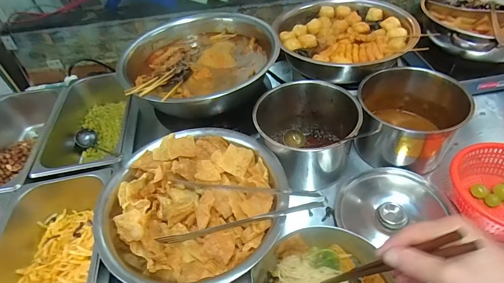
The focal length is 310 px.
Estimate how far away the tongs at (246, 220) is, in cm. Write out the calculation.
Opposite edges: (176, 183), (324, 196)
Actual size ≈ 24.9 cm
Apparent size = √((324 - 176)² + (196 - 183)²) = 149 px
Depth = focal length · actual size / apparent size = 310 · 24.9 / 149 = 51.8 cm
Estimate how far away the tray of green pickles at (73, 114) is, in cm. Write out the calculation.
Opposite edges: (78, 79), (78, 170)
Actual size ≈ 21.6 cm
Apparent size = 170 - 79 = 91 px
Depth = focal length · actual size / apparent size = 310 · 21.6 / 91 = 73.6 cm
